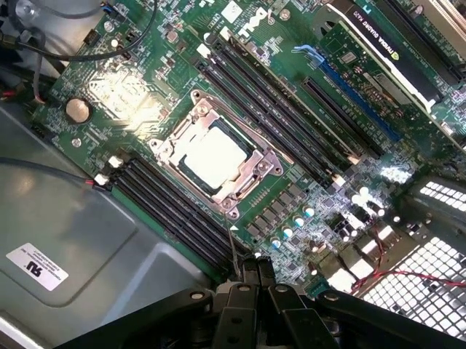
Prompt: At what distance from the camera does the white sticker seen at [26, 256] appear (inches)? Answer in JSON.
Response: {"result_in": 6.2}

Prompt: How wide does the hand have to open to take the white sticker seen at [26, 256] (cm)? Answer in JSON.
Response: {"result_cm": 1.3}

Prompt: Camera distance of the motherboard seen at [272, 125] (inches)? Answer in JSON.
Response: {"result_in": 9.5}

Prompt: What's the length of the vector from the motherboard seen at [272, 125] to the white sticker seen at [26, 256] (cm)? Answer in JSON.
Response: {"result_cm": 19.1}

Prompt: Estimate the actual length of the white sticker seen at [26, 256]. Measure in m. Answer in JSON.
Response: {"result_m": 0.030}

